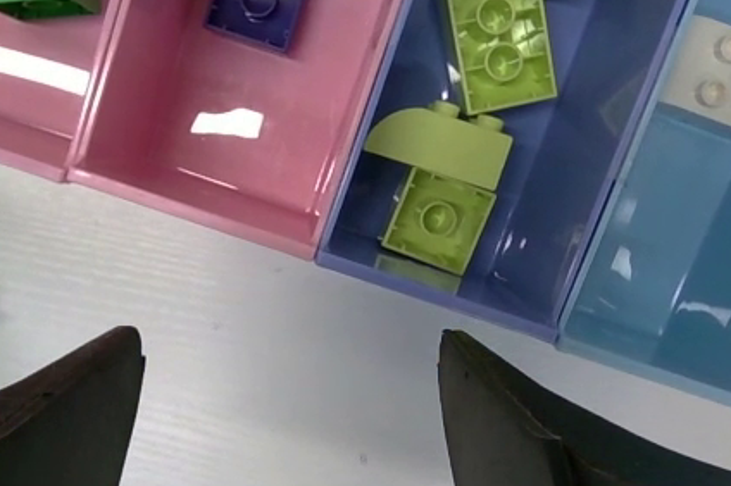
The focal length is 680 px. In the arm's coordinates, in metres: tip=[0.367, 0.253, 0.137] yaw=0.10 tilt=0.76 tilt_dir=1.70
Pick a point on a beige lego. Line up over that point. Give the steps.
Beige lego: at (730, 71)
Where the gripper would land: (311, 272)
Gap right in the image ≈ 0.147 m
Gap up in the image ≈ 0.074 m
Image right, in the arm's axes = (cos(yaw), sin(yaw)) = (cos(0.10), sin(0.10)) = (0.995, 0.100)
Image up, in the arm's axes = (-sin(yaw), cos(yaw)) = (-0.100, 0.995)
Move = gap right × image right + gap up × image up = 0.147 × (0.995, 0.100) + 0.074 × (-0.100, 0.995) = (0.139, 0.088) m
Target = tip + move = (0.367, 0.253) + (0.139, 0.088) = (0.506, 0.341) m
Distance to move = √(0.139² + 0.088²) = 0.165 m
Already lined up (within 0.02 m)? 0.165 ≥ 0.02, so no
